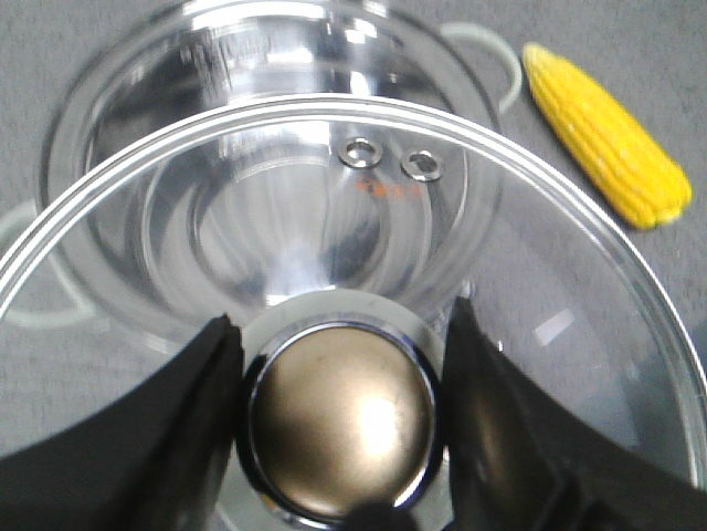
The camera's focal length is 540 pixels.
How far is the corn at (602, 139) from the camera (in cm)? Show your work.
Physical span ≈ 17.7 cm
Edge pixels: (523, 53), (675, 218)
Span in pixels = sqrt((675 - 523)^2 + (218 - 53)^2) = 224 px
Distance = focal length * physical span / span in pixels = 540 * 17.7 / 224 = 42.7 cm
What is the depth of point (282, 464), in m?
0.106
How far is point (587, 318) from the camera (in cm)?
38.7
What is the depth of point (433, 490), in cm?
11.2
